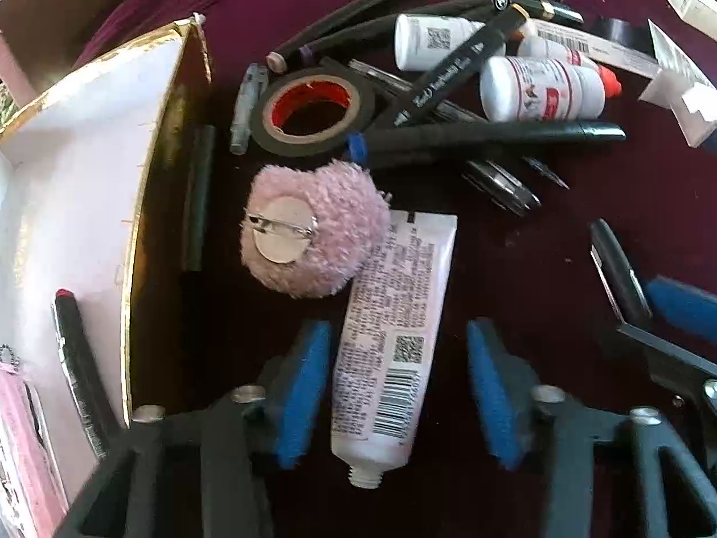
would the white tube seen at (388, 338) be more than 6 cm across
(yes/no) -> no
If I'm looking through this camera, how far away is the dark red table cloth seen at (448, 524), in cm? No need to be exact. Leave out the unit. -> 9
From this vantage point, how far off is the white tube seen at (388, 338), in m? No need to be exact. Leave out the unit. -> 0.11
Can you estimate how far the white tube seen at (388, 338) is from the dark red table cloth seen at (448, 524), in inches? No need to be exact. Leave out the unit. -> 3
